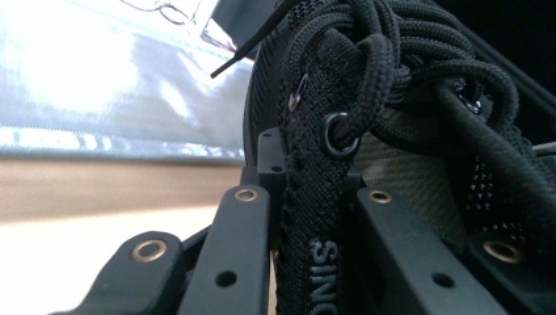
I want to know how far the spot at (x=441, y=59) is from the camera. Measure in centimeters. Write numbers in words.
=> nine centimetres
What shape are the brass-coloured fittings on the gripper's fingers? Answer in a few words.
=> Round, like small rings
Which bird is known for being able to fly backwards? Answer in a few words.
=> The hummingbird
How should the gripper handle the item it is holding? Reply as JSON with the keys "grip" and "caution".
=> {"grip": "Hold the fabric edge firmly between the fingers without crushing it", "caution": "Keep the loose cords from snagging on the fingers"}
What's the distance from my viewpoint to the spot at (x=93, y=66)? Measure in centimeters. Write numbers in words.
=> thirty-one centimetres
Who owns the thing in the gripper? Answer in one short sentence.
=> The photo can't tell me who owns it.
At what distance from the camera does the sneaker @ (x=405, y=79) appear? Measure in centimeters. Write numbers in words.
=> eight centimetres
